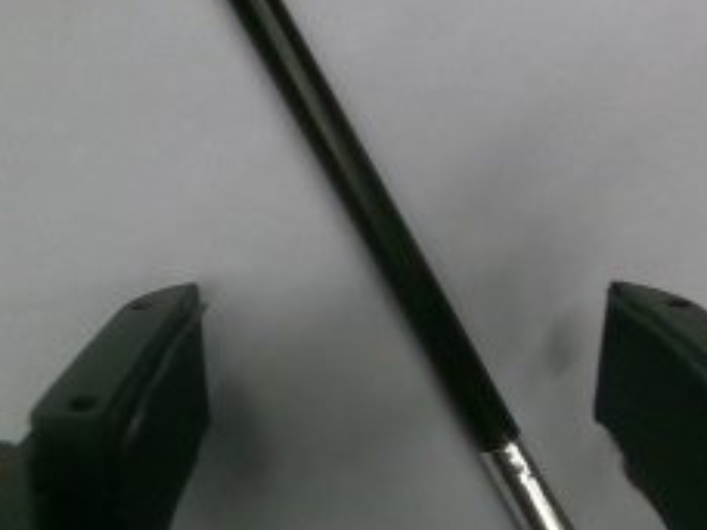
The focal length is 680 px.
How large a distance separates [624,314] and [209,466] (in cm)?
6.7

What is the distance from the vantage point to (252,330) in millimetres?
109

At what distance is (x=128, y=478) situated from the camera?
6.3 centimetres

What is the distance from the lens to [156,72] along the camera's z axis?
0.106 metres

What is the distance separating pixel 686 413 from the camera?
7.4cm

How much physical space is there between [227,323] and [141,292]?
15 mm

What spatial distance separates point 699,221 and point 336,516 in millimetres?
83

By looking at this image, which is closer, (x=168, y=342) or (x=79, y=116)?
(x=168, y=342)

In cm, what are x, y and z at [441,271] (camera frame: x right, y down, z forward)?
(1.5, 0.1, 11.4)

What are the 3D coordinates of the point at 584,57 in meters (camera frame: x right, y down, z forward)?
(0.040, -0.036, 0.118)

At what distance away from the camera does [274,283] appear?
10.9 cm

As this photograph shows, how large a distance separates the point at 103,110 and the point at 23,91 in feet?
0.040

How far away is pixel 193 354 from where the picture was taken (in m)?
0.085

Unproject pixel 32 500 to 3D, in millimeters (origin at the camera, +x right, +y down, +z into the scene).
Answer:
(-28, 21, 57)

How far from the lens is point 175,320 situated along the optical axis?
8.2 centimetres

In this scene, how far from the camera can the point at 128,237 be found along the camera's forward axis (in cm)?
10.5

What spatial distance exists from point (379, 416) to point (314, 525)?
0.021m

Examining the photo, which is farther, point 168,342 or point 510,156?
point 510,156

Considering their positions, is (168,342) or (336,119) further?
(336,119)

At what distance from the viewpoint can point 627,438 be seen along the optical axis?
0.284ft

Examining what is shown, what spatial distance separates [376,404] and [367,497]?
1.6 centimetres
